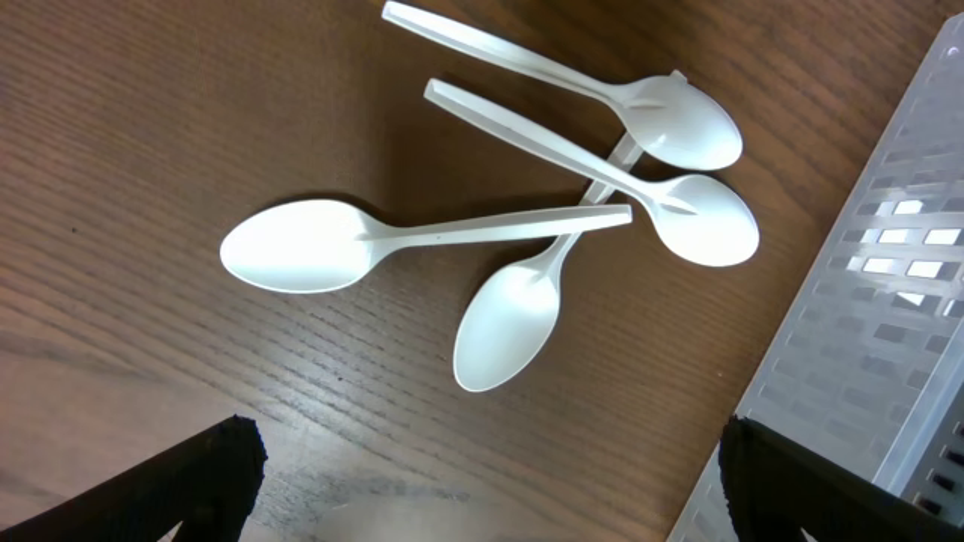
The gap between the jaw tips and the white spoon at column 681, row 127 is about 175 millimetres.
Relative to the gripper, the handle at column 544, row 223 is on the right.
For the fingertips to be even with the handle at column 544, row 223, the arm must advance 125 millimetres.
